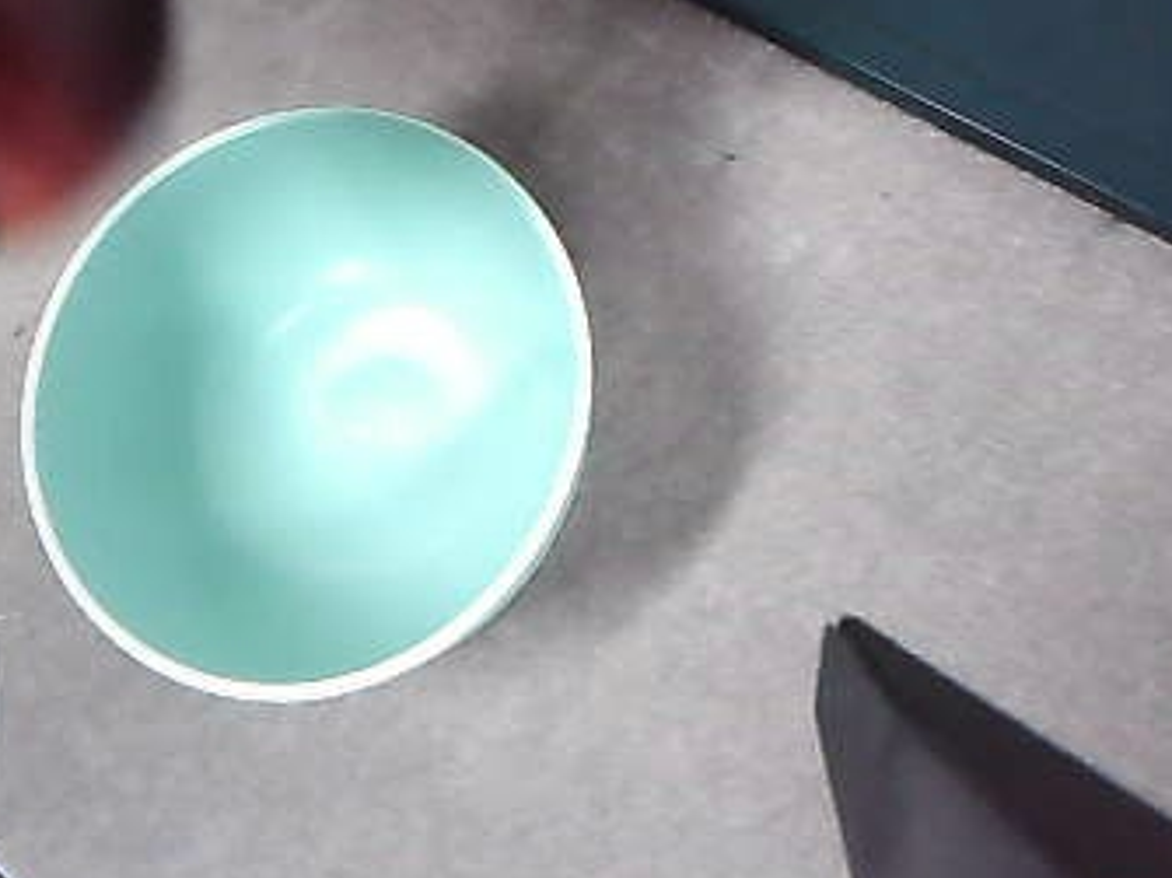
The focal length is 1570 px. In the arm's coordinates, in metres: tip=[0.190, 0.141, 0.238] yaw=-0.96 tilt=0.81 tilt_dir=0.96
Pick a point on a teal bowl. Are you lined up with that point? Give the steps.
Teal bowl: at (306, 411)
Spot straight below the gripper: (759, 834)
Offset right in the picture ≈ -0.097 m
Offset up in the picture ≈ 0.093 m
Picture right, in the arm's axes = (cos(yaw), sin(yaw)) = (cos(-0.96), sin(-0.96)) = (0.574, -0.819)
Picture up, in the arm's axes = (-sin(yaw), cos(yaw)) = (0.819, 0.574)
Move = offset right · picture right + offset up · picture up = -0.097 · (0.574, -0.819) + 0.093 · (0.819, 0.574) = (0.020, 0.133) m
Goal = tip + move = (0.190, 0.141) + (0.020, 0.133) = (0.210, 0.274) m
Distance to move = √(0.020² + 0.133²) = 0.134 m
Lined up (within 0.02 m)? 0.134 ≥ 0.02, so no
